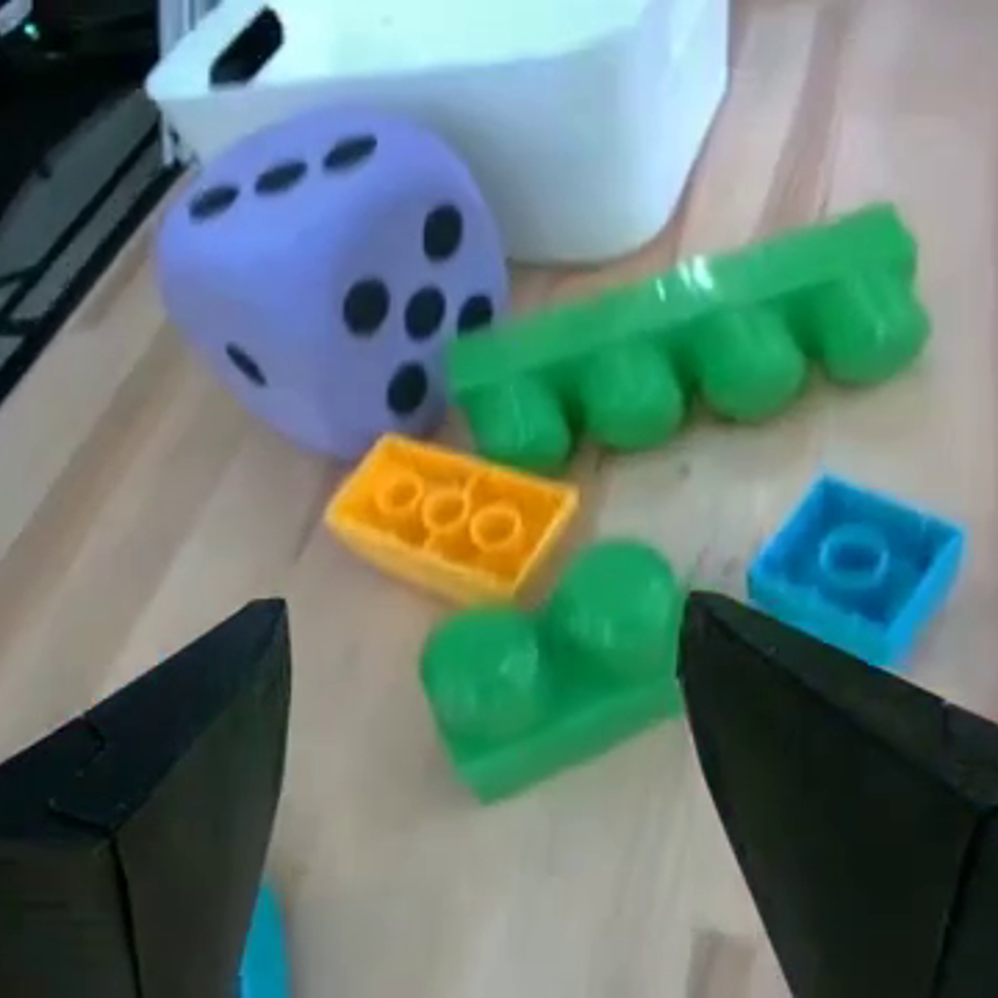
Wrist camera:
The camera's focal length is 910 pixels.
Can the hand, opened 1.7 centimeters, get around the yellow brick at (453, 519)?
Nope
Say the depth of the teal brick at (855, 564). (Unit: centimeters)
Around 19.2 centimeters.
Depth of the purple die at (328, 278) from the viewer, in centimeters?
Maybe 23.6 centimeters.
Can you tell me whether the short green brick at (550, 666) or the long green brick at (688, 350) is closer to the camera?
The short green brick is closer to the camera.
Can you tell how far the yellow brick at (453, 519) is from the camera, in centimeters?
Estimated at 24.3 centimeters.
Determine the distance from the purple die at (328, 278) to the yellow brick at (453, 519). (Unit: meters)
Roughly 0.071 meters in a straight line.
